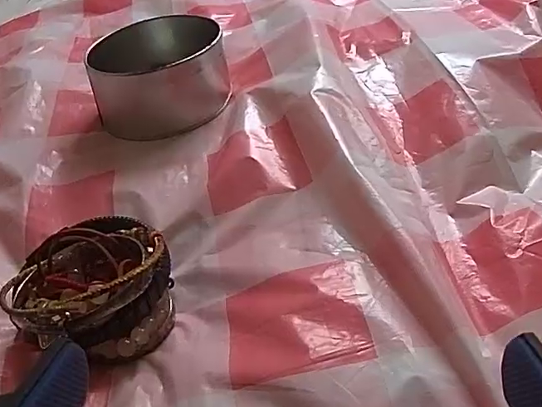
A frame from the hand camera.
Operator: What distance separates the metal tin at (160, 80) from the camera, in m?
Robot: Around 0.306 metres.
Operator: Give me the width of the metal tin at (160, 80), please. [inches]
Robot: Around 3.6 inches.
